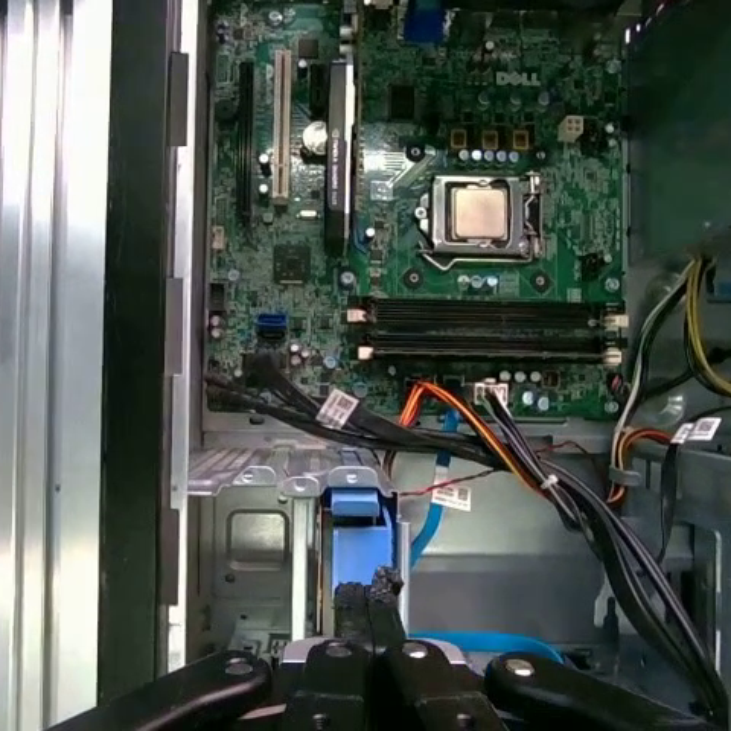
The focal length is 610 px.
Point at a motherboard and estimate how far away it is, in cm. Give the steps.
Position in the image: (418, 166)
Opposite edges: (210, 202), (623, 213)
Apparent span = sqrt((623 - 210)^2 + (213 - 202)^2) = 413 px
Actual span: about 24.4 cm
Distance = focal length * actual span / apparent span = 610 * 24.4 / 413 = 36.0 cm
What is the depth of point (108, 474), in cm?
19.1
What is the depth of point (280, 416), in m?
0.296
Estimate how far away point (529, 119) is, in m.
0.354
